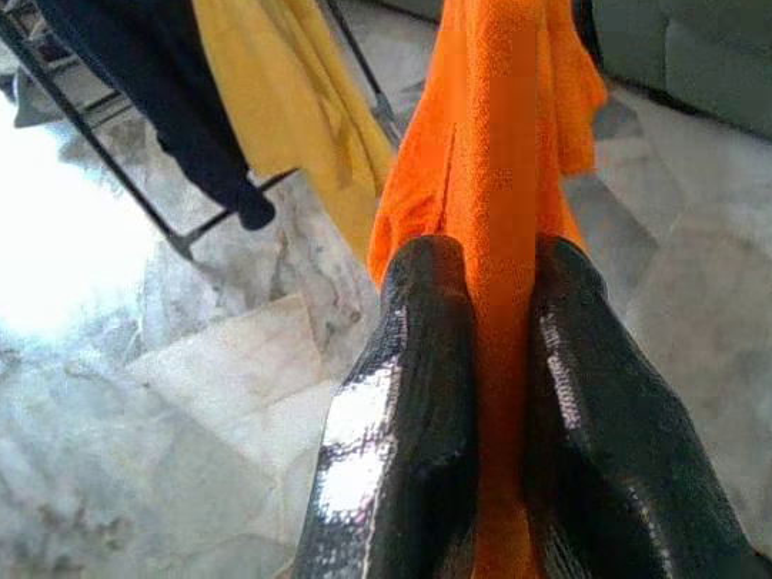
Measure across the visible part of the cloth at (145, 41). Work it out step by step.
Actual size ~ 10.7 cm
Endpoints: (99, 75), (192, 8)
Size in pixels = sqrt((192 - 99)**2 + (75 - 8)**2) = 115 px
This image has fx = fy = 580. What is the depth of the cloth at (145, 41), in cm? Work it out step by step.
Depth = focal length * actual size / size in pixels = 580 * 10.7 / 115 = 54.0 cm
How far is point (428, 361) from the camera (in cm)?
6.2
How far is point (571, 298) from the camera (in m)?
0.070
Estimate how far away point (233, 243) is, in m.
1.187
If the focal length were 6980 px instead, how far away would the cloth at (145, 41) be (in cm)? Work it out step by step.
Depth = focal length * actual size / size in pixels = 6980 * 10.7 / 115 = 649.4 cm
